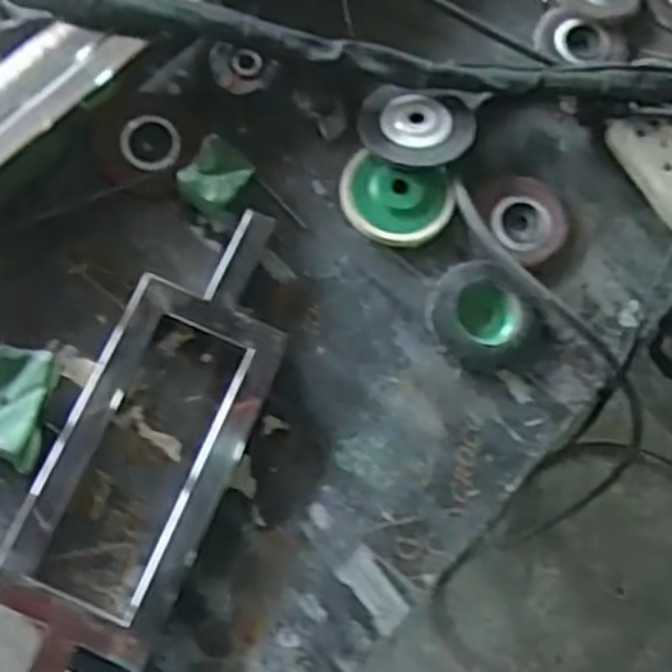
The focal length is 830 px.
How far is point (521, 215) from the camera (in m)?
0.713
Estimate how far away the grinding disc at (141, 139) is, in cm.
72.1
